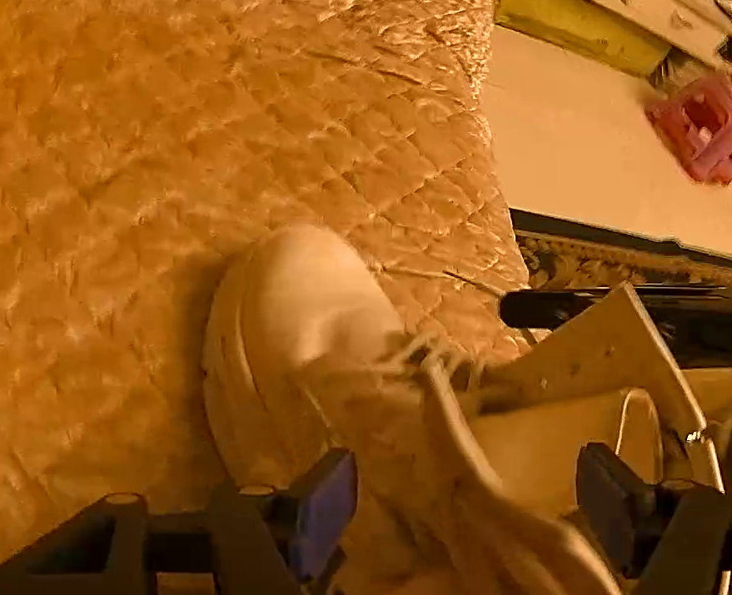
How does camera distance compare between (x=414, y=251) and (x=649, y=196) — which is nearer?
(x=414, y=251)

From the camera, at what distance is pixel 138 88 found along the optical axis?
0.424m

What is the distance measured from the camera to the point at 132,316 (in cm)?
33.2

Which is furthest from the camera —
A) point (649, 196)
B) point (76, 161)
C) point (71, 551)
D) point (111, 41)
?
point (649, 196)

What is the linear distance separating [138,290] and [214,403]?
0.274 ft

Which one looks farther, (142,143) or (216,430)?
(142,143)

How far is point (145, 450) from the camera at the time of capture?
297mm

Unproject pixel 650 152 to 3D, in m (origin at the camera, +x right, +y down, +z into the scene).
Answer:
(0.810, -0.428, 1.619)

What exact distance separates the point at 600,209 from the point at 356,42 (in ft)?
3.100

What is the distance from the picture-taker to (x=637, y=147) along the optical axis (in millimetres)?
1592

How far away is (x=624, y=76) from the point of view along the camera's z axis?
6.023 feet

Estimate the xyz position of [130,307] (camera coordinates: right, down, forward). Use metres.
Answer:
(-0.135, 0.005, 0.334)

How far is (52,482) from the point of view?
26.9 cm

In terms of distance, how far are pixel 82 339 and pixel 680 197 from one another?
1638 millimetres

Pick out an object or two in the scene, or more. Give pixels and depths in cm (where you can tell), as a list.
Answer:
- quilted sofa cover [171,65]: 45.0 cm
- white lace [430,356]
- pink stool [713,131]: 158.9 cm
- white sneaker [330,349]: 29.2 cm
- raised tongue [596,349]

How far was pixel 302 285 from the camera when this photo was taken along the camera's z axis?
31.3 centimetres

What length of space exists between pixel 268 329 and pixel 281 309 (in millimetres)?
12

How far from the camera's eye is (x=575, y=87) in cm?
162.0
